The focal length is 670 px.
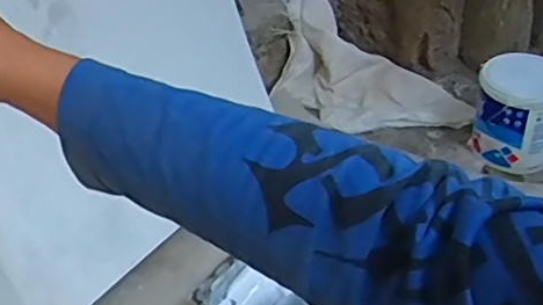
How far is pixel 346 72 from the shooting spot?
1683 millimetres

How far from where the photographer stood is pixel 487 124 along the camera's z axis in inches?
54.81

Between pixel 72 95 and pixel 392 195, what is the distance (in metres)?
0.184

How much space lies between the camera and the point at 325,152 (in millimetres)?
353

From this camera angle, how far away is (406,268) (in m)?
0.325

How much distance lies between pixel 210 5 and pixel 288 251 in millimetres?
950

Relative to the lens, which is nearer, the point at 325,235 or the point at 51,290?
the point at 325,235

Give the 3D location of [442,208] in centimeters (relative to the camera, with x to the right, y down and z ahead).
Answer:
(8.3, 2.7, 32.3)

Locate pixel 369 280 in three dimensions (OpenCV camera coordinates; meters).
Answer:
(0.050, 0.065, 0.347)

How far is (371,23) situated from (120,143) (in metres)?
1.440

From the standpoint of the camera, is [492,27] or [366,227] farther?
[492,27]

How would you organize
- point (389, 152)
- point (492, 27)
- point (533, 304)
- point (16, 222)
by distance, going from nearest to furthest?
1. point (533, 304)
2. point (389, 152)
3. point (16, 222)
4. point (492, 27)

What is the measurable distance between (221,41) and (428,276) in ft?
3.311

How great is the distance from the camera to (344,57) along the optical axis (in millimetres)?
1681

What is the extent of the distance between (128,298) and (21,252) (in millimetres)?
198

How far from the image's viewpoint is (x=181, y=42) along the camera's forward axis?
1.231 m

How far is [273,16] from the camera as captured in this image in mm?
1601

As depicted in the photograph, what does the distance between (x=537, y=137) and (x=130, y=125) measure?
3.844ft

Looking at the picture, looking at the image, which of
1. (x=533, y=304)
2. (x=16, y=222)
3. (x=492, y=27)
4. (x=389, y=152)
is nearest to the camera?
(x=533, y=304)

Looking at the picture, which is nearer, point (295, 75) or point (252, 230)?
point (252, 230)

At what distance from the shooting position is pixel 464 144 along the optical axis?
149.0 centimetres

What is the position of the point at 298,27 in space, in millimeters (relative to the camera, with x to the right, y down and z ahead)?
(68, -311, 1634)

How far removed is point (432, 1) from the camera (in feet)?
5.211
